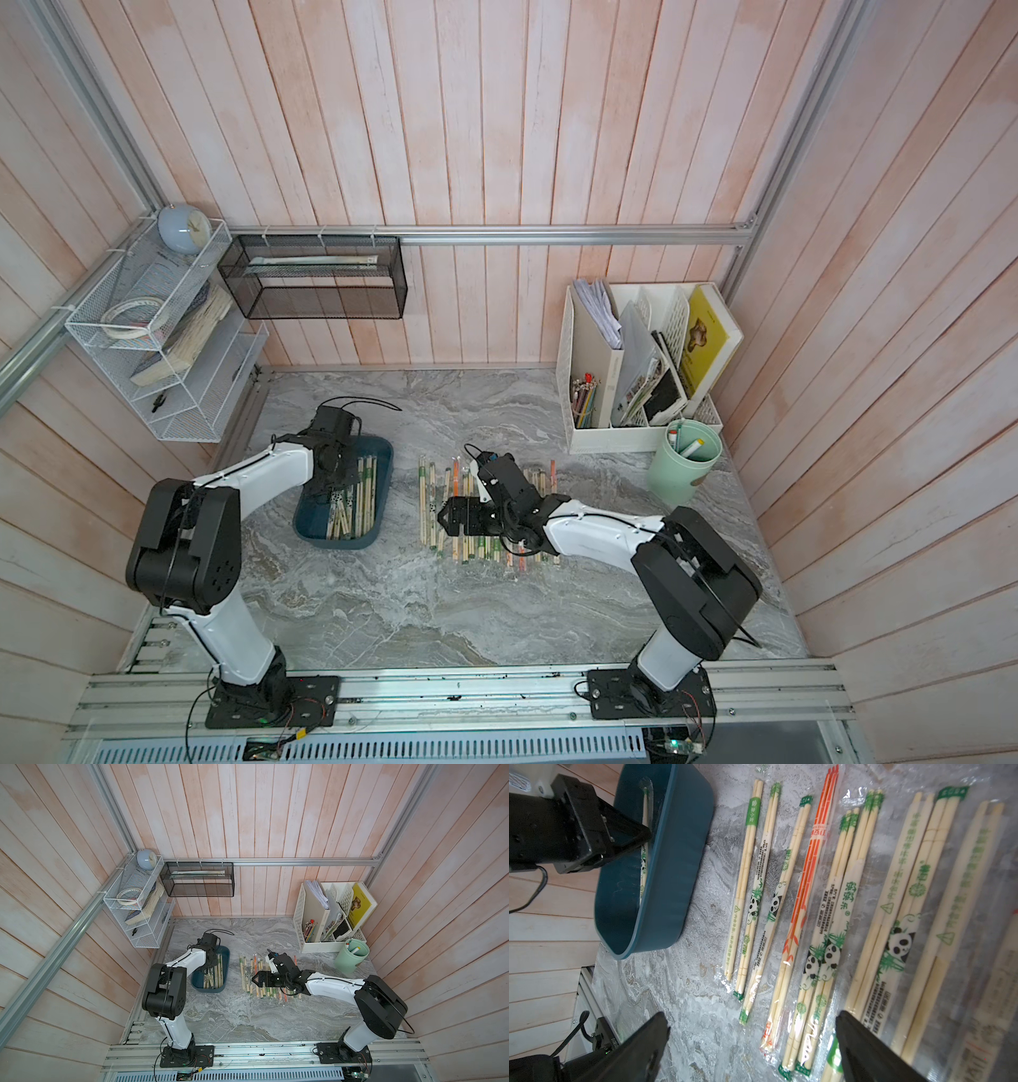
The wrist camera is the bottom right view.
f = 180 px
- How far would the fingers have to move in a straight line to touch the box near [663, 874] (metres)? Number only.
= 0.171
